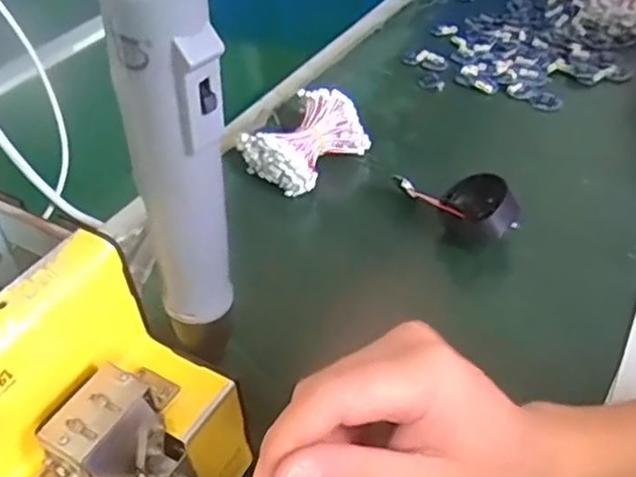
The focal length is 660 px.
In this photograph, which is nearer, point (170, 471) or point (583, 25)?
point (170, 471)

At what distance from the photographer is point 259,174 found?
1.860 feet

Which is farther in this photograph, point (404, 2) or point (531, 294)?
point (404, 2)

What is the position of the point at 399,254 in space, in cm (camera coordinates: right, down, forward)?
(6.6, 1.3, 53.3)

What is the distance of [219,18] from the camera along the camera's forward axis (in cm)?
111.3

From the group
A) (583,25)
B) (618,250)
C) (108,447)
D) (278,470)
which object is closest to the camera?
(278,470)

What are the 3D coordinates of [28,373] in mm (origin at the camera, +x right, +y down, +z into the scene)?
(-131, 61, 290)

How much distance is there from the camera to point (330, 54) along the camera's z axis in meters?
0.75

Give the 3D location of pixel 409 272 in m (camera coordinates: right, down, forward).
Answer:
(0.073, 0.028, 0.529)

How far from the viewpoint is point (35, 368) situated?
0.29 m

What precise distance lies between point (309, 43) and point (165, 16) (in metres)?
0.93

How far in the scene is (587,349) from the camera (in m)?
0.49

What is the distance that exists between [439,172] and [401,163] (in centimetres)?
3.6

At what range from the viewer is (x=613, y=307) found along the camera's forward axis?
1.571 ft

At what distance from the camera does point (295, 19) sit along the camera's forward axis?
1.09 meters

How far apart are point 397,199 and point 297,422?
1.110 ft

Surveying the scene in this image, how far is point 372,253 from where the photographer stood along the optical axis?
543mm

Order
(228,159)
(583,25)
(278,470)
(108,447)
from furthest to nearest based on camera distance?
(583,25)
(228,159)
(108,447)
(278,470)

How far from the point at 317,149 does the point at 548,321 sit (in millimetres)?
230

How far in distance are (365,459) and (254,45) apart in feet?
3.27

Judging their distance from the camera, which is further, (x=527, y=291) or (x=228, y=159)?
(x=228, y=159)

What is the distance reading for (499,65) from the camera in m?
0.71

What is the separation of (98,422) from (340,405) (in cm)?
10.9
